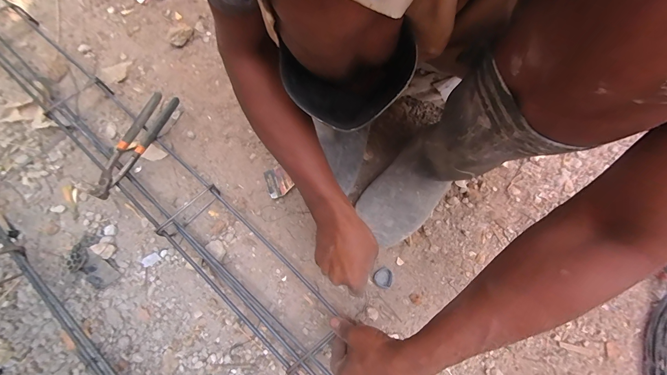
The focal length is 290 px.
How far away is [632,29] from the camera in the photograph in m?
0.129

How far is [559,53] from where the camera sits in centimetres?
16.9

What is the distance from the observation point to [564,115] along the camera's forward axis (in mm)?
188

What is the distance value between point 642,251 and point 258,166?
53.2 centimetres

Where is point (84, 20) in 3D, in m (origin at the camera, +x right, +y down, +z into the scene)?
(-0.586, -0.395, 0.689)

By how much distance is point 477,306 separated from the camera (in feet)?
0.944

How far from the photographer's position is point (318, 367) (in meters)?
0.474

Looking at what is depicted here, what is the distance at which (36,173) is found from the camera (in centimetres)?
58.0

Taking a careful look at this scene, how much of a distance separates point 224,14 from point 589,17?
27.6 centimetres

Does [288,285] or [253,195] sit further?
[253,195]

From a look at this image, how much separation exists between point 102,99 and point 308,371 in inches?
27.12

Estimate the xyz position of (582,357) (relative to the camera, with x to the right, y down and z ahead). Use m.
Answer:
(0.403, 0.275, 0.474)

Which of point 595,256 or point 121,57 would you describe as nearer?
point 595,256

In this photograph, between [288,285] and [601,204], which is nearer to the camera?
[601,204]

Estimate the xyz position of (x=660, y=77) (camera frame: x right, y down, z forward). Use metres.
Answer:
(0.146, -0.049, 0.131)

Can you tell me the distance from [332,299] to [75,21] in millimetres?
865

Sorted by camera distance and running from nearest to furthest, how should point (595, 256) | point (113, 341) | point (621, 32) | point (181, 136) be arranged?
point (621, 32)
point (595, 256)
point (113, 341)
point (181, 136)

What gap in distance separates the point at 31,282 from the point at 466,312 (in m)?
0.678

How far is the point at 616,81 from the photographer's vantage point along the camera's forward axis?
0.471ft

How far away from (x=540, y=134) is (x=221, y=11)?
11.59 inches

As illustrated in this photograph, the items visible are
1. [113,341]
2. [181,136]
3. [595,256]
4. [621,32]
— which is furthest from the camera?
[181,136]

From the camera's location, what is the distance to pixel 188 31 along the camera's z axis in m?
0.639

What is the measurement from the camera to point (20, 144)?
0.596m
